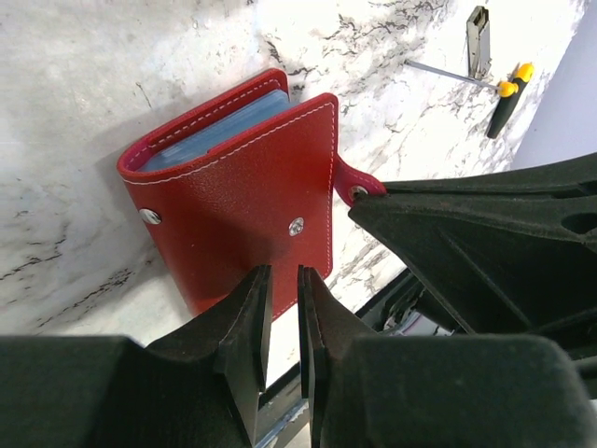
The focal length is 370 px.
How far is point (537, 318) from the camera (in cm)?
12.9
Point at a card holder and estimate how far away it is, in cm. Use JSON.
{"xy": [247, 204], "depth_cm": 12.8}
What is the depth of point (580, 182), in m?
0.116
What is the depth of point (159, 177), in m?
0.101
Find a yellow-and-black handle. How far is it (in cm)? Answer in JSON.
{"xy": [506, 105], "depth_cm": 37.7}
